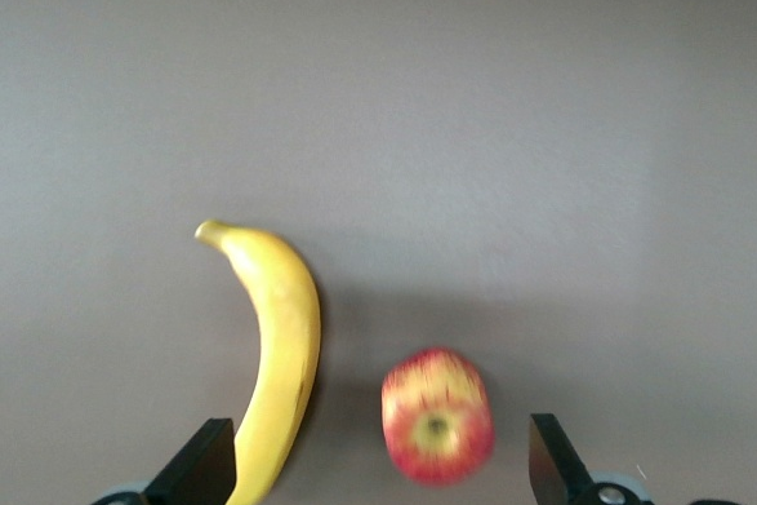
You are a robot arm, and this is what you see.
- Making a two-panel strip of the apple at x=437, y=416 and the banana at x=277, y=350 arranged as they are in the photo, which panel goes on the right, the banana at x=277, y=350 or the apple at x=437, y=416?
[A] the apple
[B] the banana
- [A] the apple
- Suppose wrapping paper unrolled sideways across the frame reached the banana at x=277, y=350 first and the apple at x=437, y=416 second. Which edge, right or left, did it start at?
[A] left
[B] right
- [A] left
